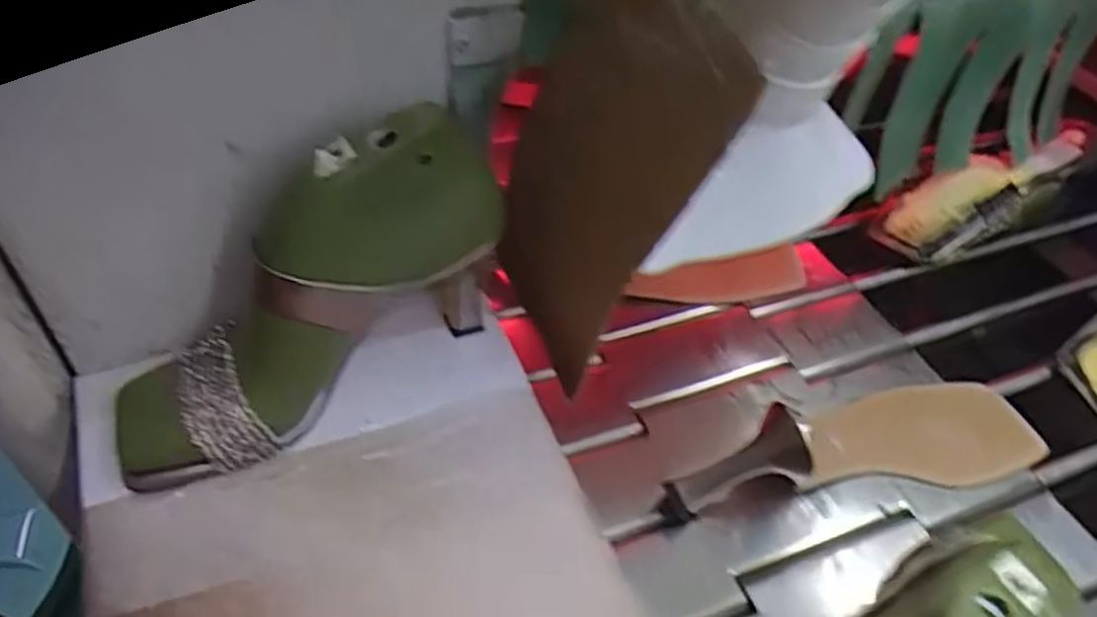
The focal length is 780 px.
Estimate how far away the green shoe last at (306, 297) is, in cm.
40.2
